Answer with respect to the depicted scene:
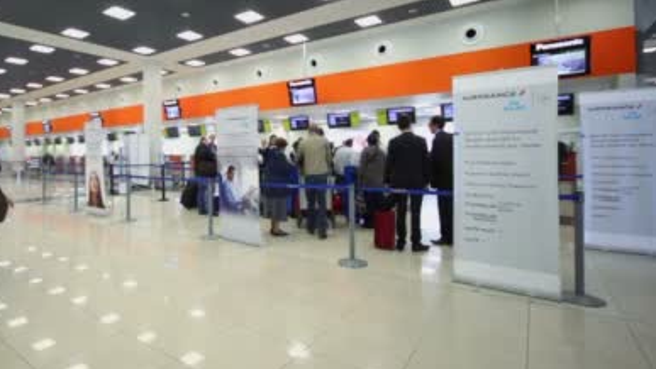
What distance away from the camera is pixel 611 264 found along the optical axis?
179 inches

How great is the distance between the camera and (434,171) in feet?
17.6

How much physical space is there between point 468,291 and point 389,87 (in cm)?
641

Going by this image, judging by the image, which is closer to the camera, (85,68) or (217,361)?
(217,361)

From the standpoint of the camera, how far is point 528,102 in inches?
130

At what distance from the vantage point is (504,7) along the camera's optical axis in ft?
26.7

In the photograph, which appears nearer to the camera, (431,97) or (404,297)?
(404,297)

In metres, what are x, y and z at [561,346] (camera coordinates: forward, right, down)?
(2.68, 1.37, 0.97)

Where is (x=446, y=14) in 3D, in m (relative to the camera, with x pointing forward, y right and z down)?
(8.35, 2.46, -3.75)

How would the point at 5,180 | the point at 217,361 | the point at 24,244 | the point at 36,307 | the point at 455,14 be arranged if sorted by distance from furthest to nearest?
1. the point at 5,180
2. the point at 455,14
3. the point at 24,244
4. the point at 36,307
5. the point at 217,361

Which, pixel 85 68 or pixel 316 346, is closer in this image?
pixel 316 346

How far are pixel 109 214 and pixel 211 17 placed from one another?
4698mm

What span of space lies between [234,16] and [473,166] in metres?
6.12

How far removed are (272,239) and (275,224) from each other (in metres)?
0.28

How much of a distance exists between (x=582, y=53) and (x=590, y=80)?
2.04 feet

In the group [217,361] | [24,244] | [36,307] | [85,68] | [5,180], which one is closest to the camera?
[217,361]

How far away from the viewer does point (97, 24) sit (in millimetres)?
7162

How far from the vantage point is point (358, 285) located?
3.59m

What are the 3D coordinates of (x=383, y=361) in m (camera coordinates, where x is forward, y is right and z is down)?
(2.31, 0.28, 1.00)

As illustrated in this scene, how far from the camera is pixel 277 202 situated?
5.56 metres

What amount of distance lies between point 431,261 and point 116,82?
13806 mm

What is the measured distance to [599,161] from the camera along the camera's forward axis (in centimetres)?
504

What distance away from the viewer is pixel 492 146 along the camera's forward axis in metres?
3.45
